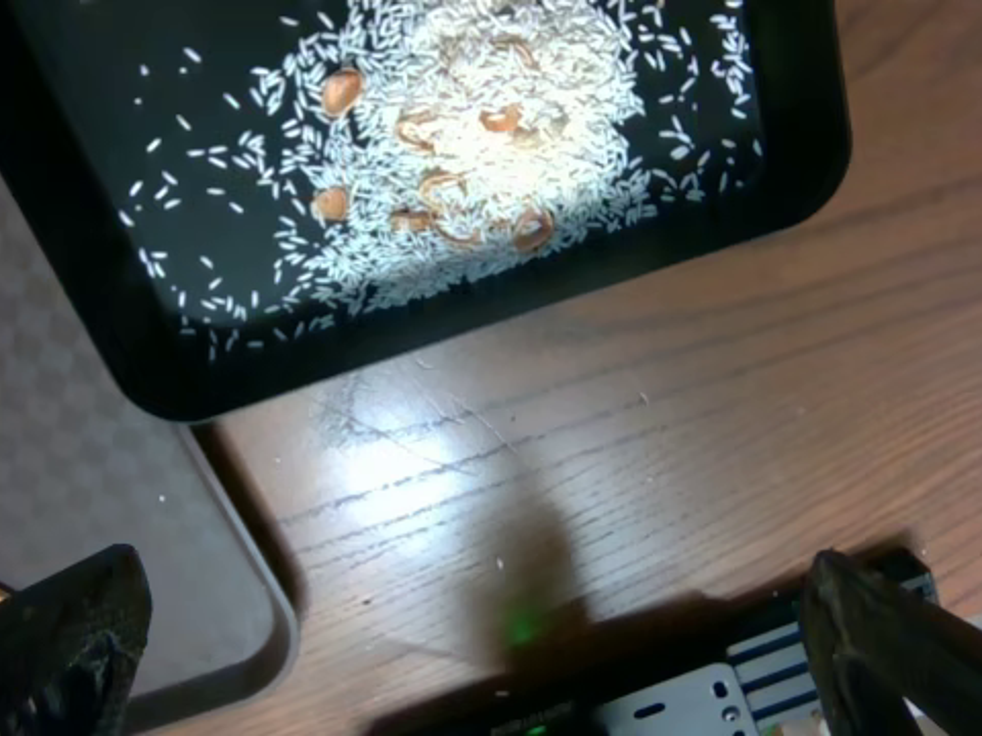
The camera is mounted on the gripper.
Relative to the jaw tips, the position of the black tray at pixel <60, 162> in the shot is higher.
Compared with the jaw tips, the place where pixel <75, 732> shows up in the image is lower.
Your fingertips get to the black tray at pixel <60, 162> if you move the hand 15.0 cm left, 3.9 cm up and 17.8 cm forward.
